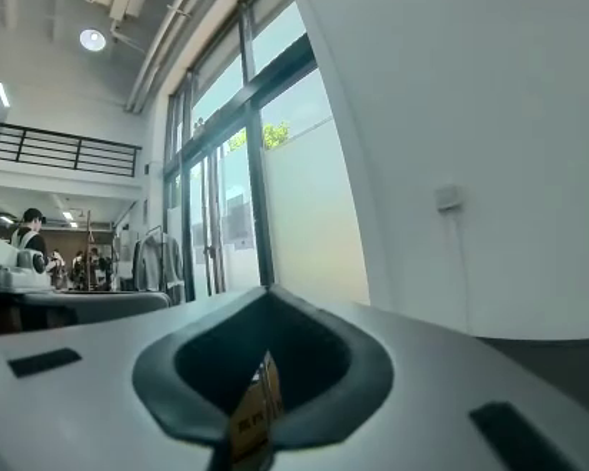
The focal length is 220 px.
If I drew a straight line from the spot at pixel x=140, y=253 to the spot at pixel x=390, y=116, how long would it be in mm? Leave out the unit.

3154

How far does the camera sit from the spot at pixel x=438, y=33 in mm? Leave out the unit.

577

Which of the two, the spot at pixel x=405, y=277 or the spot at pixel x=140, y=253, is further from the camera?

spot at pixel x=140, y=253

So how far away from us is the spot at pixel x=305, y=249 in this picture in mm? Leave out the unit.

1624

Looking at this photo, would you say the spot at pixel x=208, y=283 is nearer to the camera than the spot at pixel x=443, y=144?

No

Tell me the distance between the spot at pixel x=438, y=33 and the spot at pixel x=405, y=277. Measure in mm. Leave out the unit.

1039

Camera-to-spot at pixel x=390, y=116 range in mm? Leave out the unit.

801

